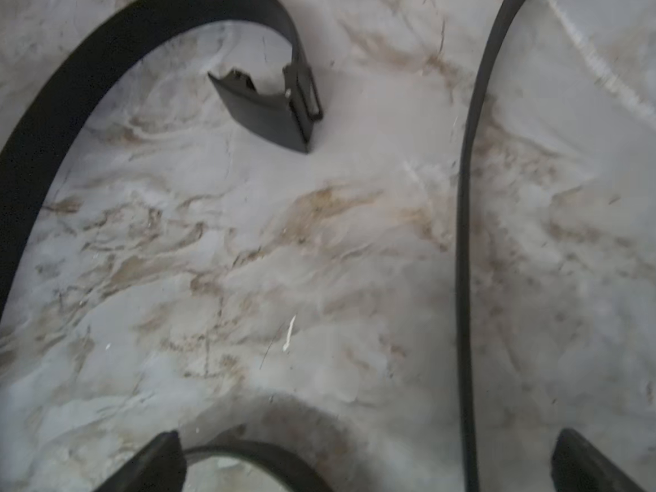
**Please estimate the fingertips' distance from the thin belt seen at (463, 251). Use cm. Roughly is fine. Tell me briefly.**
Roughly 13 centimeters.

